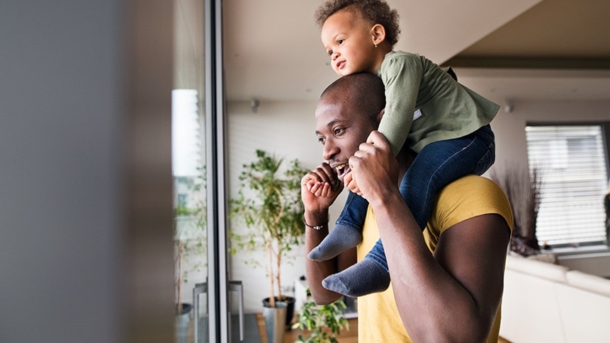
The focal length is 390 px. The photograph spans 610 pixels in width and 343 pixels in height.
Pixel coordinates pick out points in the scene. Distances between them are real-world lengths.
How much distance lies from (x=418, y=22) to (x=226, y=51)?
147 cm

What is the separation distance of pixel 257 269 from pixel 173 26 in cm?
458

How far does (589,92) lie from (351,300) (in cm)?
393

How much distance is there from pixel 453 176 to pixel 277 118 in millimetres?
4197

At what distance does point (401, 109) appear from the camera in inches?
22.3

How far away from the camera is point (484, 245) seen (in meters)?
0.53

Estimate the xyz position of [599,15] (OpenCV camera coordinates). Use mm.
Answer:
(2261, -1204, 2980)

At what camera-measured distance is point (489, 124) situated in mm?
706

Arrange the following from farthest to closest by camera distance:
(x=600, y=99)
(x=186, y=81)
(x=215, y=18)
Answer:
(x=600, y=99) > (x=215, y=18) > (x=186, y=81)

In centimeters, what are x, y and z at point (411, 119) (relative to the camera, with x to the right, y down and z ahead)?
(16, -8, 58)

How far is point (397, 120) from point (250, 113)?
14.0 feet

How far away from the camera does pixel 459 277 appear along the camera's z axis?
0.51m

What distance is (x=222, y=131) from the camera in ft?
4.91

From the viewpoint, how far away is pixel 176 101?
407 millimetres

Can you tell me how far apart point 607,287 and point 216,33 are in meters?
2.47

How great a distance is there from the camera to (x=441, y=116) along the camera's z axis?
0.66m

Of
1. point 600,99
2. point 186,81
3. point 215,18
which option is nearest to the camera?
point 186,81

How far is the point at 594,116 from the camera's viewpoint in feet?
17.5

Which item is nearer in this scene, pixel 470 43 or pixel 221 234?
pixel 221 234

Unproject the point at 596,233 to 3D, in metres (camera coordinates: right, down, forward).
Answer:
(3.95, 0.83, 5.25)

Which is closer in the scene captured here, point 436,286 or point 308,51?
point 436,286

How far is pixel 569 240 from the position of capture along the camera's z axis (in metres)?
5.14

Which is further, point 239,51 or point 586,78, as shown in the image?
point 586,78
